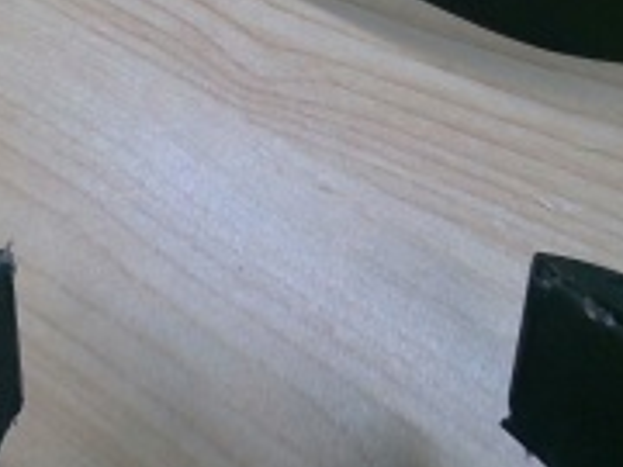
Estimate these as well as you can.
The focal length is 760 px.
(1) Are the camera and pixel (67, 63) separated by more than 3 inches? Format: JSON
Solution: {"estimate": true}
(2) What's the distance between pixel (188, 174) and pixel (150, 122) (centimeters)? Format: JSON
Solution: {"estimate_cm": 1.4}
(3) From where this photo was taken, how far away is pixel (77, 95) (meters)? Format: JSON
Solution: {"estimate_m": 0.149}
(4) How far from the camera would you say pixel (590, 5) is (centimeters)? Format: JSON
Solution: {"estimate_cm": 15.5}
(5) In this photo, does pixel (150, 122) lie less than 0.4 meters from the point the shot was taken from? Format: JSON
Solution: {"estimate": true}
